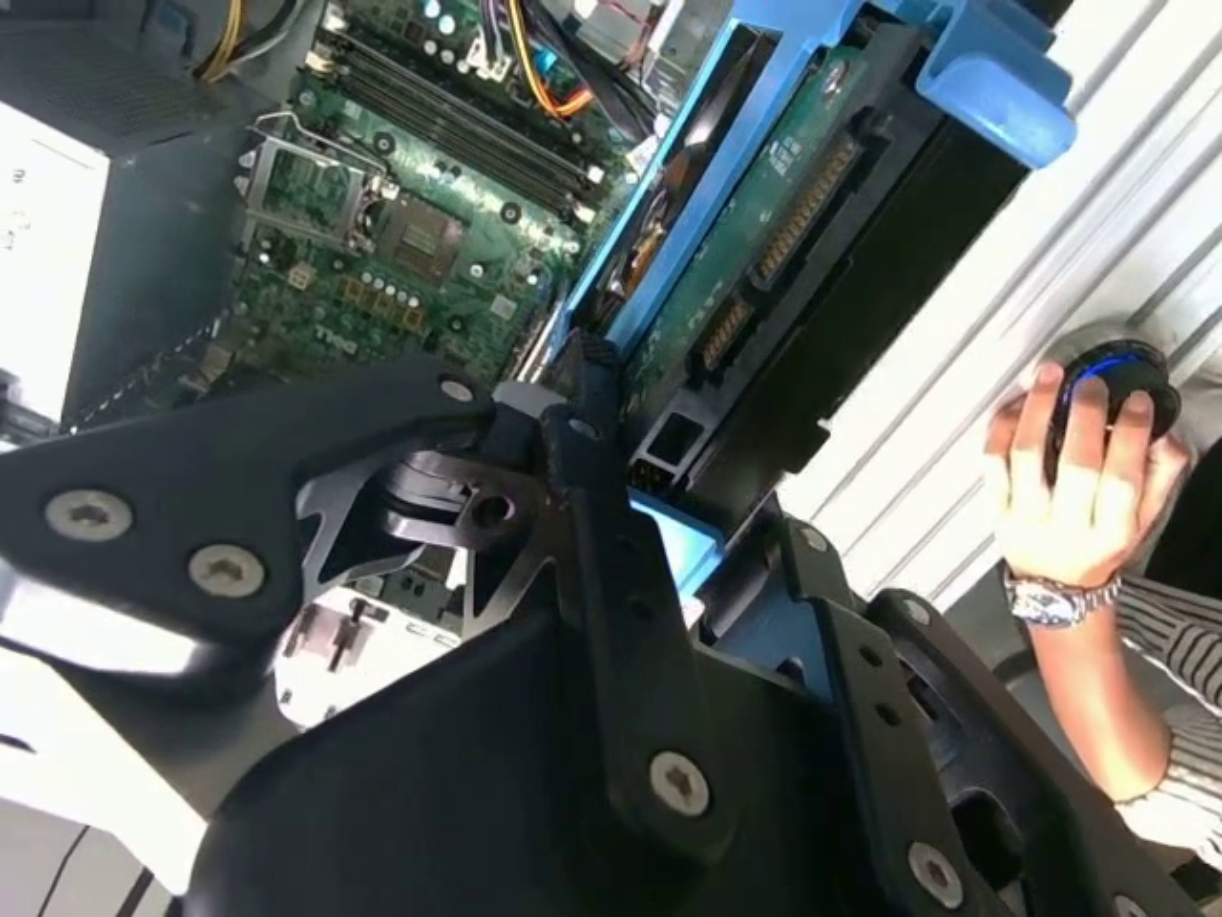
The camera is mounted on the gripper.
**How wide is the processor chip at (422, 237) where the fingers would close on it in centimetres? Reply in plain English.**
Around 4.3cm, I'd say.

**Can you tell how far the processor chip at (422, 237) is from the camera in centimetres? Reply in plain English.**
About 42.3cm from the camera.

